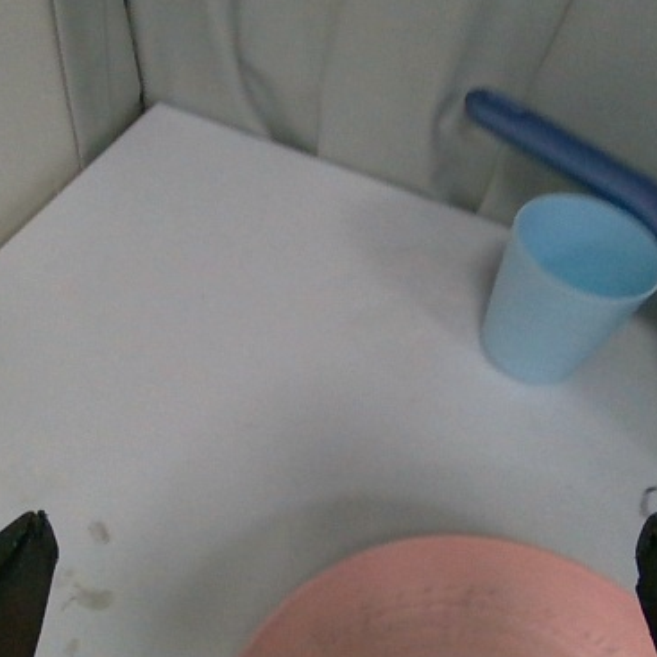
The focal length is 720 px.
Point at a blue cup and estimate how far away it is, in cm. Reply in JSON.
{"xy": [582, 264], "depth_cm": 39.1}
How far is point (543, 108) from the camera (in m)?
0.394
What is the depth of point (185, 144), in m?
0.514
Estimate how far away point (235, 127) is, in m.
0.527
